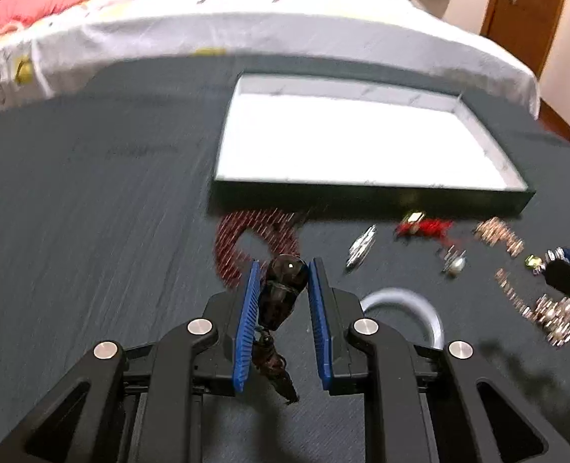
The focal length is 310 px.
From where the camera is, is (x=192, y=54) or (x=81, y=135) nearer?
(x=81, y=135)

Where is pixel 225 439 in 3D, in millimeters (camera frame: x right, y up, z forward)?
(-34, -122, 148)

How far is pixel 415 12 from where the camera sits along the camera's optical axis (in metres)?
0.741

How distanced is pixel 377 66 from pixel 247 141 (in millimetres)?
404

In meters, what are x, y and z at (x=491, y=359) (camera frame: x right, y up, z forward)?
(0.153, -0.102, 0.180)

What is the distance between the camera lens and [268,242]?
239 millimetres

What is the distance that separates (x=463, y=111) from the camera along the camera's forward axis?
37.7 centimetres

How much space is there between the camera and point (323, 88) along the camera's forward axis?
0.378m

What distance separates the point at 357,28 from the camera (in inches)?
20.47

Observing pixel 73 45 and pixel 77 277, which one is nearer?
pixel 77 277

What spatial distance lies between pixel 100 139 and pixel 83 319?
0.221 metres

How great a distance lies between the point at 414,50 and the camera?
0.538 m

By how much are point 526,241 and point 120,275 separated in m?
0.380

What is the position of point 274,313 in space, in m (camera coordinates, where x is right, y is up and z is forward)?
(-0.004, -0.031, 0.115)

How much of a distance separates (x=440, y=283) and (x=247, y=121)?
0.875 feet

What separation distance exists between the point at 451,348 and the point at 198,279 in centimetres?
18.0

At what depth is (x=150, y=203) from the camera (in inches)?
9.95

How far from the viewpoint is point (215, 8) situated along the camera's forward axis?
52.5 cm

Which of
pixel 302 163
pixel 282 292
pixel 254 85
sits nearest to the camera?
pixel 282 292

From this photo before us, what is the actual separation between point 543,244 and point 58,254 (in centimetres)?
47.4

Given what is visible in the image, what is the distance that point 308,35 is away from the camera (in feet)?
1.749

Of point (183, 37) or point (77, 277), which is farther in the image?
point (183, 37)

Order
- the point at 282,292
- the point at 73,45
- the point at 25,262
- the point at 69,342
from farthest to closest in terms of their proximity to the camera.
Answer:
the point at 73,45, the point at 25,262, the point at 69,342, the point at 282,292
